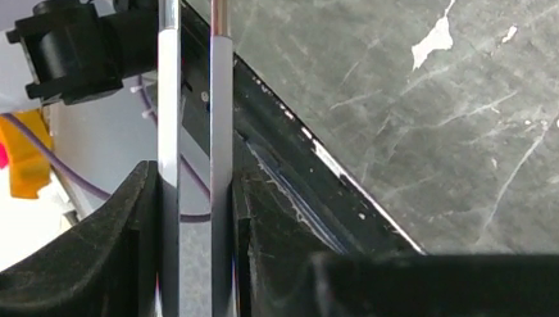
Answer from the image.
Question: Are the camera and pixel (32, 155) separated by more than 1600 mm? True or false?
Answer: false

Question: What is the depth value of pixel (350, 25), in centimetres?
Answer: 36.8 cm

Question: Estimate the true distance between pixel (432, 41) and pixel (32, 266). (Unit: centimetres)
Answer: 29.0 cm

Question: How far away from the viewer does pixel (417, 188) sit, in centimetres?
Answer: 37.7 cm

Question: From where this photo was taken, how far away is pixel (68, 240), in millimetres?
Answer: 91 mm

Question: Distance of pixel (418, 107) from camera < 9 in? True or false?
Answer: false

